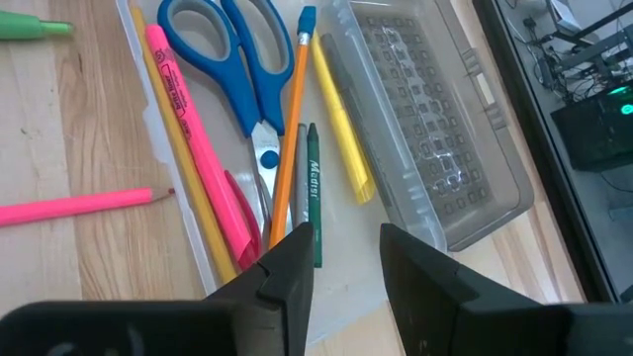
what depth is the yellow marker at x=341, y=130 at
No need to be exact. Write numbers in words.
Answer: Twenty-one centimetres
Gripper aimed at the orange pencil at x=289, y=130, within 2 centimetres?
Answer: No
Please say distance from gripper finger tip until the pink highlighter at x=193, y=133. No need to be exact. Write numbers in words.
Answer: Ten centimetres
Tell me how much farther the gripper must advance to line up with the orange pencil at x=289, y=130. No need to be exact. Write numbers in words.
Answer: Nine centimetres
